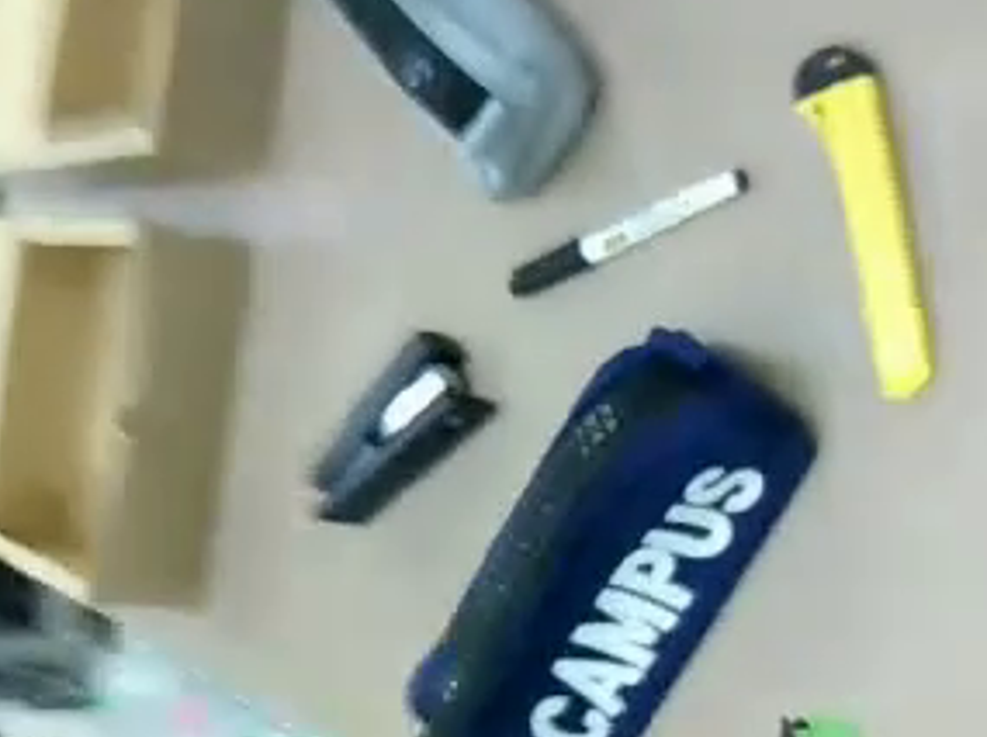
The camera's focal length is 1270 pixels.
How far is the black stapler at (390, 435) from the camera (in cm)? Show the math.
True size ~ 11.6 cm
Edges: (315, 512), (466, 360)
Size in pixels = sqrt((466 - 315)**2 + (512 - 360)**2) = 214 px
Depth = focal length * true size / size in pixels = 1270 * 11.6 / 214 = 68.8 cm
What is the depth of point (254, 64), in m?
0.78
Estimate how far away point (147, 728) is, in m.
1.06
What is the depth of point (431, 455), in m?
0.65
